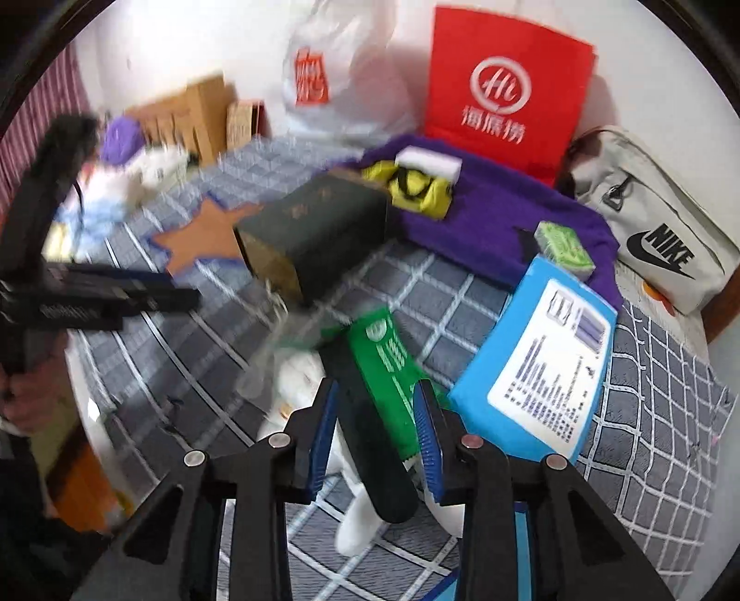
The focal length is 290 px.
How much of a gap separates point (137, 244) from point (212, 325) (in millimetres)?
207

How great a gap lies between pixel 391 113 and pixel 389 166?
0.487ft

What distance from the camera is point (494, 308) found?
23.7cm

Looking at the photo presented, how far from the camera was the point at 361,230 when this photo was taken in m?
0.231

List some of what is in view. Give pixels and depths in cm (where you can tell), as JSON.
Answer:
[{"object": "white plush toy", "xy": [296, 375]}, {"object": "yellow pouch", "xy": [419, 190], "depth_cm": 29.2}, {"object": "green-and-black long box", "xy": [384, 393]}, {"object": "green pack", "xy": [564, 243], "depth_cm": 25.8}, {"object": "blue box", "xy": [537, 365], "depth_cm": 14.3}, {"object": "white sponge", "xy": [428, 162], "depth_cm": 32.3}]

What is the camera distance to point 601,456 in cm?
15.5

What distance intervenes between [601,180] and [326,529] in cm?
50.0

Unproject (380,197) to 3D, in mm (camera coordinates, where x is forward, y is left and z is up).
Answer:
(230, -4, 101)

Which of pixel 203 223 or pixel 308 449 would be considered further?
pixel 203 223

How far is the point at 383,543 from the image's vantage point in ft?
0.430

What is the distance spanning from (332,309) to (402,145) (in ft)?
0.956

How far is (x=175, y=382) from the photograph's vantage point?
0.181 m

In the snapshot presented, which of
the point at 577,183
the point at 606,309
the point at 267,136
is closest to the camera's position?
the point at 606,309

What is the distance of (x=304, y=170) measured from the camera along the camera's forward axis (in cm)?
36.5

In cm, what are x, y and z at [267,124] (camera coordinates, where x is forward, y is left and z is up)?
(67.5, 32.9, 57.4)

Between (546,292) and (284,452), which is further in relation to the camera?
(546,292)

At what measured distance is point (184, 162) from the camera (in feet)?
2.776

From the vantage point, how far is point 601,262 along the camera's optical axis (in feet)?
0.830
